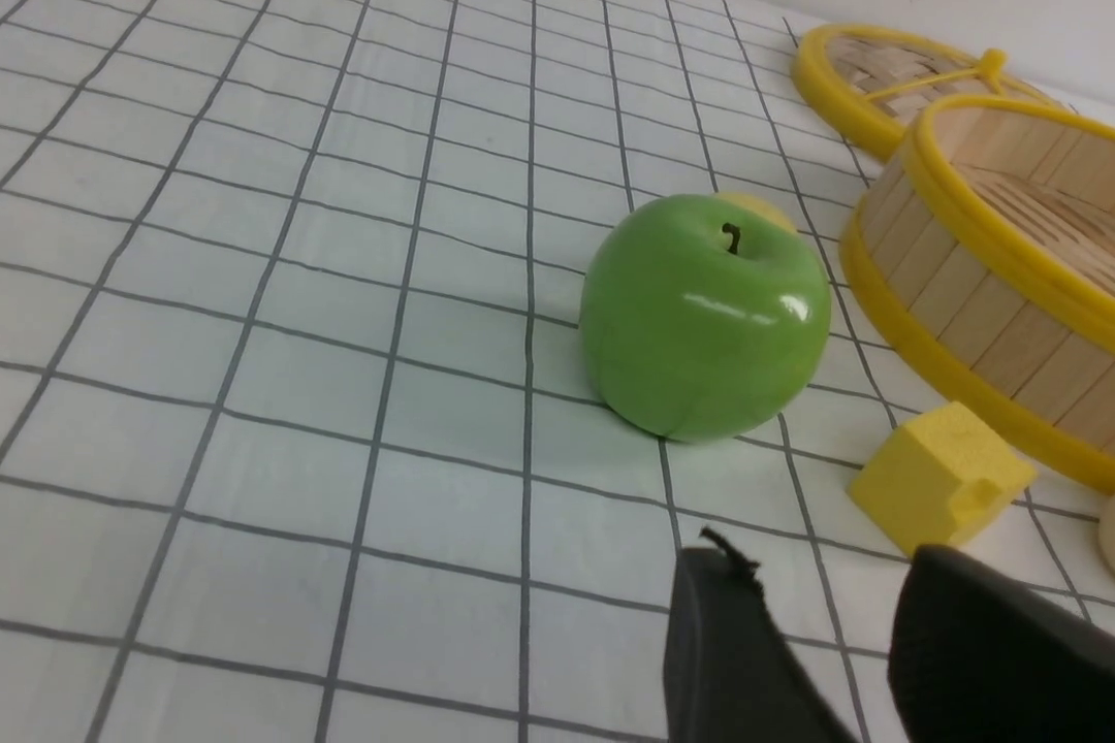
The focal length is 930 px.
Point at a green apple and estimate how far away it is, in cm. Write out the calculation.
Pixel: (707, 315)
Edge pixels: (579, 318), (830, 318)
Apparent span = 830 - 579 = 251 px
True span ≈ 8.0 cm
Distance from the camera = focal length × true span / apparent span = 930 × 8.0 / 251 = 29.6 cm
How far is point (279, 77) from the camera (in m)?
0.439
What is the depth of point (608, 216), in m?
0.427
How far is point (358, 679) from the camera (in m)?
0.233
